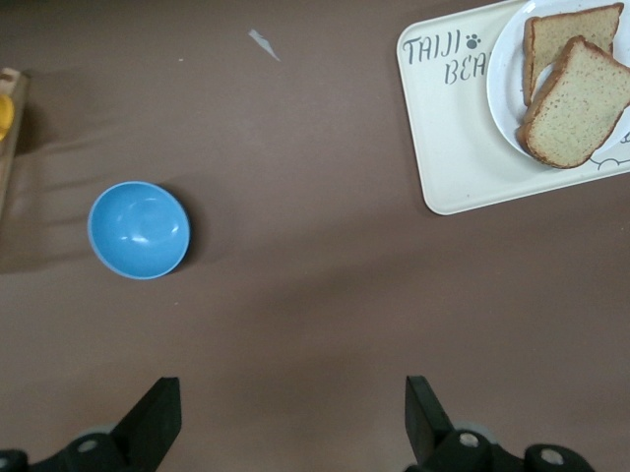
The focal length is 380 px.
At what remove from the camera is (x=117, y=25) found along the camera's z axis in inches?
20.06

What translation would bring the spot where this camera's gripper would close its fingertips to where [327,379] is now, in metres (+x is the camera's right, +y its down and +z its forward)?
(0.025, 0.159, 0.443)

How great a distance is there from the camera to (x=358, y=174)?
1.806ft

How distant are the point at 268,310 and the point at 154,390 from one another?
0.45m

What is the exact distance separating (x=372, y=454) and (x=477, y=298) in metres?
0.31

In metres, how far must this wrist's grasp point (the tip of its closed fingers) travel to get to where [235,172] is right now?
0.43

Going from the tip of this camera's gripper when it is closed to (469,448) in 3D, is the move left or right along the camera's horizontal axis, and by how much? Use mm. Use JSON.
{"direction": "right", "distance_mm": 50}

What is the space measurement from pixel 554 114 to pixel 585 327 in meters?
0.34

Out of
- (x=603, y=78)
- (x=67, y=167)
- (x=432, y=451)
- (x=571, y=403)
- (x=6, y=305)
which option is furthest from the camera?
(x=571, y=403)

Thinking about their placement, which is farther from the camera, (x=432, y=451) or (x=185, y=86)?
(x=185, y=86)

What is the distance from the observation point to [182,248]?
54.2cm

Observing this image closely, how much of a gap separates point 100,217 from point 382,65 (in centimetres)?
44.0

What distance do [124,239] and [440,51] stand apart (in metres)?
0.52

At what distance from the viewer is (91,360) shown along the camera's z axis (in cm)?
59.8

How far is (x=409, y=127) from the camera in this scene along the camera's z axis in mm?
539

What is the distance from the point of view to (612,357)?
0.60 metres

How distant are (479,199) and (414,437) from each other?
0.49 metres

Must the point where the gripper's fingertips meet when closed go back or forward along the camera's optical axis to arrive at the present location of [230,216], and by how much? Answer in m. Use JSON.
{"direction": "forward", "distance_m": 0.395}

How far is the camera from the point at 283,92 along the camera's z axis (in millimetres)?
529

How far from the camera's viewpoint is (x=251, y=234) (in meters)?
0.56

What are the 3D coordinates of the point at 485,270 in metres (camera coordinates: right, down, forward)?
(0.255, 0.047, 0.578)

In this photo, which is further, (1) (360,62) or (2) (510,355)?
(2) (510,355)

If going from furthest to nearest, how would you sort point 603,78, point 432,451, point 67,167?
point 67,167
point 603,78
point 432,451

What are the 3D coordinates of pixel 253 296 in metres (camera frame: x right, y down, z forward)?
(-0.098, 0.086, 0.582)

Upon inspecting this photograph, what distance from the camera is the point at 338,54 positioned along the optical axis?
52.0 centimetres

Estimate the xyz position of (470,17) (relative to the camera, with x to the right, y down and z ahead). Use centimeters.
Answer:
(20.7, -30.4, 51.4)

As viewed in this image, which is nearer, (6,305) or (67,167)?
(67,167)
